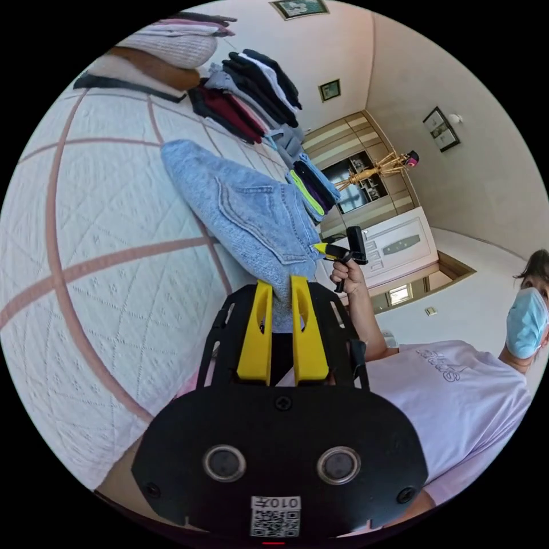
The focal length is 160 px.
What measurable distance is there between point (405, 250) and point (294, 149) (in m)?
3.22

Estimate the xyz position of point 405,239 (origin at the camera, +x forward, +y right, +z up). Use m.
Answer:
(2.160, 2.215, 0.696)

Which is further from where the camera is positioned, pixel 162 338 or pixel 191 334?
pixel 191 334

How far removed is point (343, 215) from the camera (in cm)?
405.0

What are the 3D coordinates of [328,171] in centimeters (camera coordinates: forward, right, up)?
(368.9, 144.3, 298.9)

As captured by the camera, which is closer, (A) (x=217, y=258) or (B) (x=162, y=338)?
(B) (x=162, y=338)

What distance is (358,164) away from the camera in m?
3.31

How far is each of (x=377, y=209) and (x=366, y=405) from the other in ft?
16.12

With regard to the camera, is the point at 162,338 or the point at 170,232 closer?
the point at 162,338

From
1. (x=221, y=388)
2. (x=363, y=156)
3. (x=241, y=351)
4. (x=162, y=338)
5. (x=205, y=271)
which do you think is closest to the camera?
(x=221, y=388)

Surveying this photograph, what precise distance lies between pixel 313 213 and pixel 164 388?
1.16 meters

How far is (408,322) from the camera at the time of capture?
1.30 metres

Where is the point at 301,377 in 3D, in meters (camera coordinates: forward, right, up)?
(0.062, 0.011, -0.042)

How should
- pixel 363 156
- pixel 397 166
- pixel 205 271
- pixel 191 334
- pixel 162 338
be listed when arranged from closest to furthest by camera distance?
pixel 162 338 < pixel 191 334 < pixel 205 271 < pixel 397 166 < pixel 363 156

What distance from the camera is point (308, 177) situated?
3.131ft

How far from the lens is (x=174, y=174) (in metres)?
0.19

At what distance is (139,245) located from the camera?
141 mm

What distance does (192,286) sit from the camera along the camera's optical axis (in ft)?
0.64

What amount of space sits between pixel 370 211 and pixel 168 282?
484.8 cm

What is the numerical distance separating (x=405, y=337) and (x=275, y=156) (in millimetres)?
1936

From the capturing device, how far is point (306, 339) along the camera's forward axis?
7.7 cm

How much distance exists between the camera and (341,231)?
4140 mm

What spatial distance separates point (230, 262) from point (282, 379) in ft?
0.86
